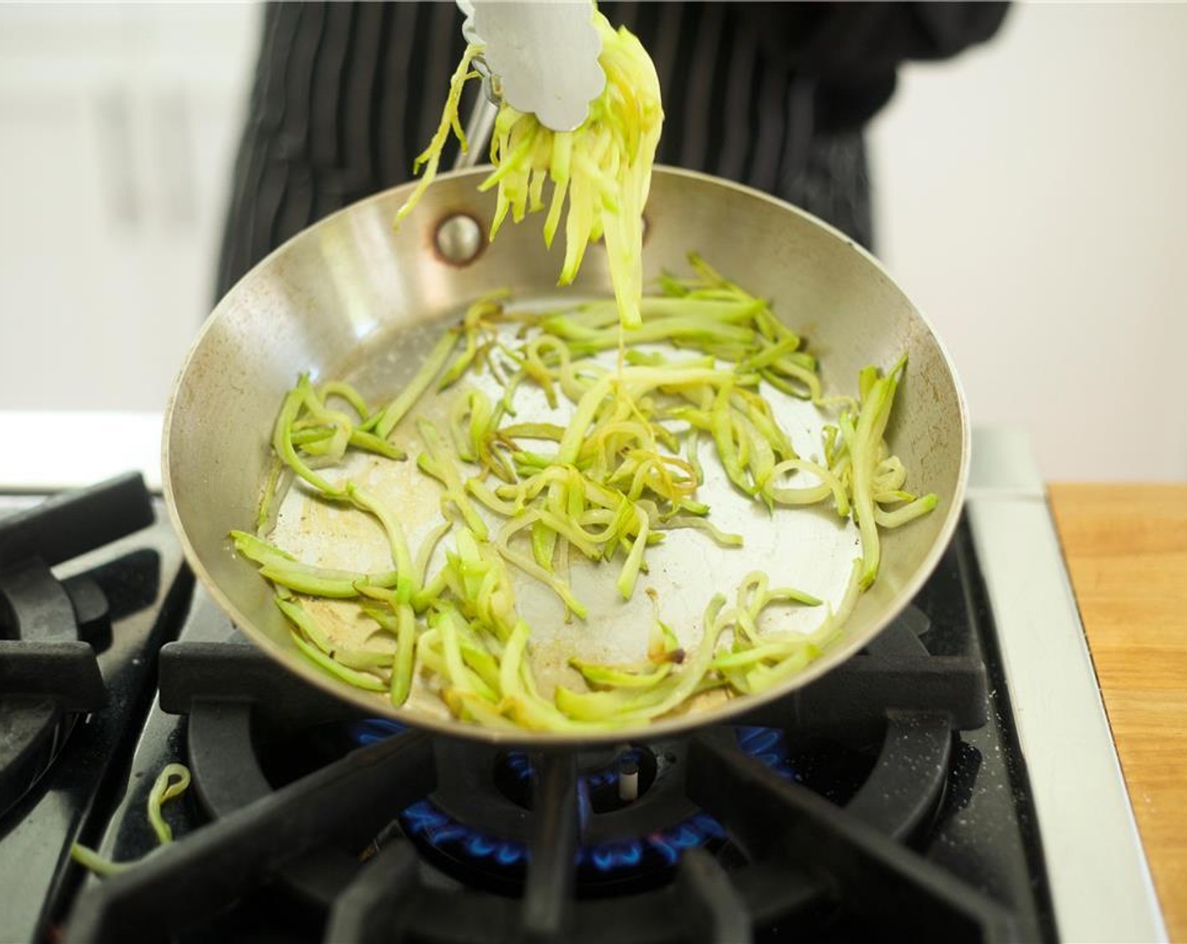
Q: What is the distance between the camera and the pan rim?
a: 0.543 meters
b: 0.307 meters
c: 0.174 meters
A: a
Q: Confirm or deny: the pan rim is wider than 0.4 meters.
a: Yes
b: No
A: b
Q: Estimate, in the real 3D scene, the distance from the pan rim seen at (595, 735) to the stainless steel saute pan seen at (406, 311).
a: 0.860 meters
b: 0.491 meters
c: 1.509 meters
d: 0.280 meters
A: d
